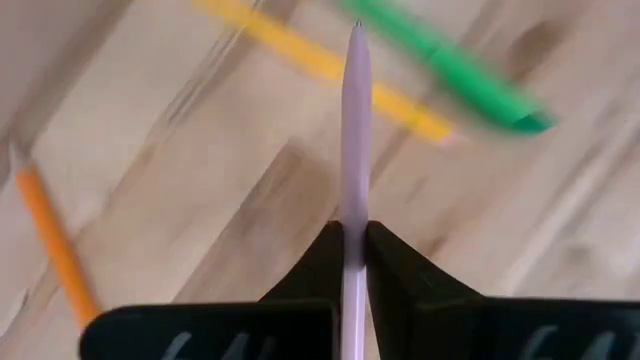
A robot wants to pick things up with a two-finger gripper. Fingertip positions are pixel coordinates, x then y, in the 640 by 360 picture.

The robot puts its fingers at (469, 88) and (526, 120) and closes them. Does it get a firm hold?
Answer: No

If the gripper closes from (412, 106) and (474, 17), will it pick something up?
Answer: Yes

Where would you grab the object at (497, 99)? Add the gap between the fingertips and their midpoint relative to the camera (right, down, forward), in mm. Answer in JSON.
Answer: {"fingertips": [[450, 114], [490, 53]], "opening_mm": 33, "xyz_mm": [66, -44, 147]}

